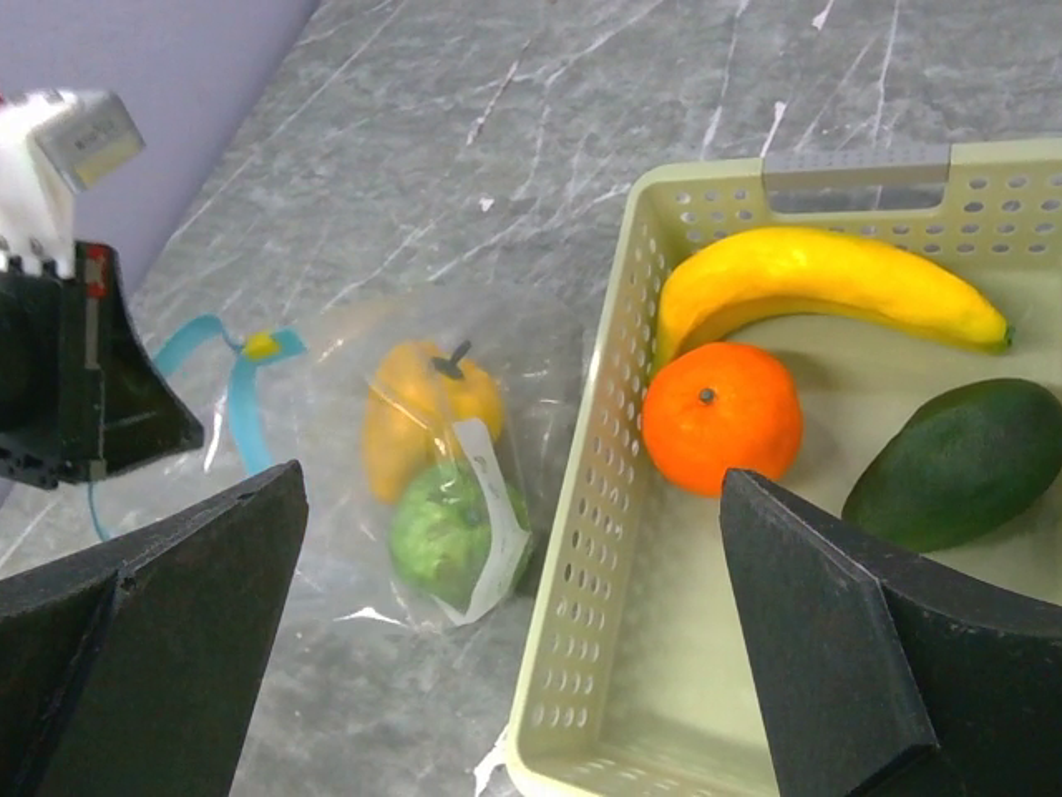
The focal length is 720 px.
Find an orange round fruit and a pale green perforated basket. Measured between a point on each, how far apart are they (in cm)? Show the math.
Orange round fruit: at (720, 414), depth ≈ 31.6 cm
Pale green perforated basket: at (638, 721), depth ≈ 34.7 cm
Gap across the image ≈ 15.3 cm
Depth gap = 34.7 − 31.6 = 3.1 cm
Straight-line distance = √(gap across the image² + depth gap²) = √(15.3² + 3.1²) = 15.6 cm
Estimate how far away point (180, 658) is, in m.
0.10
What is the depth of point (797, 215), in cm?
35.8
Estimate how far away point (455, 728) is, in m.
0.38
